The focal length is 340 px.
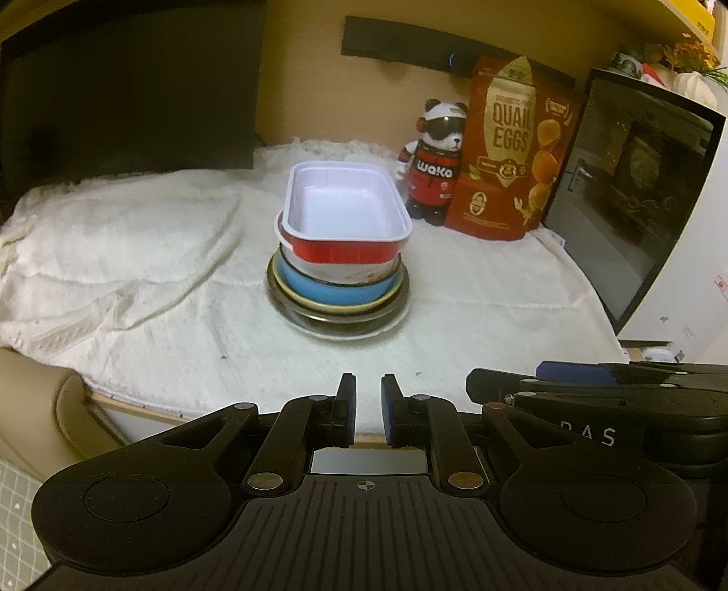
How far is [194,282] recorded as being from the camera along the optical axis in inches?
16.28

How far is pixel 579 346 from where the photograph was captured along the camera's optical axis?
1.431 ft

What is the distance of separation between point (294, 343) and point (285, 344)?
0.036ft

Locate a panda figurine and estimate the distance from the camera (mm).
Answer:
[432, 164], 574 mm

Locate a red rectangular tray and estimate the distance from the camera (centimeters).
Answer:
[346, 218], 37.5 centimeters

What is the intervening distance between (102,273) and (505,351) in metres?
0.590

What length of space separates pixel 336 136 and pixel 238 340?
495mm

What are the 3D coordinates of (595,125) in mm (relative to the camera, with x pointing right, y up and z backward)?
(457, 341, -492)

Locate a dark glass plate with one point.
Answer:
[339,321]

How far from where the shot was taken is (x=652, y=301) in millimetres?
376

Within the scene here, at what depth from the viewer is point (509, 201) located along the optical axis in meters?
0.584

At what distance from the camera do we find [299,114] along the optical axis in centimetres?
62.9

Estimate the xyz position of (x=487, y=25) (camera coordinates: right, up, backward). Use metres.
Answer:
(0.248, 0.546, -0.483)

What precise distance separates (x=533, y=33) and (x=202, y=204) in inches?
29.09

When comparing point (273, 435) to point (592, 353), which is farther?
point (592, 353)

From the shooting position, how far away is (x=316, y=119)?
63.6 centimetres

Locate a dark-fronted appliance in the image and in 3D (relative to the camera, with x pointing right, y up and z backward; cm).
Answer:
[637,191], at (45.7, 17.7, -40.9)

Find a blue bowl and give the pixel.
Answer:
[335,291]

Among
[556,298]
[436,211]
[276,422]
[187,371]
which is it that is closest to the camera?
[276,422]

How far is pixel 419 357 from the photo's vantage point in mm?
392

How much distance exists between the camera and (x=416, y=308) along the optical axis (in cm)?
46.2

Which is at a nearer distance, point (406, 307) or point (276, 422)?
point (276, 422)
